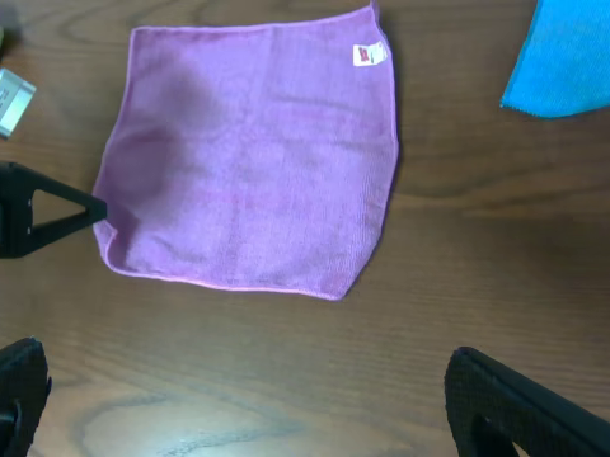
**Question:** What's the along-axis gap between the gripper tips and the white tag at (367, 55)?
(A) 26.1 inches
(B) 14.2 inches
**Answer:** B

**Question:** The white tag at (367, 55) right of the gripper?
(A) No
(B) Yes
**Answer:** B

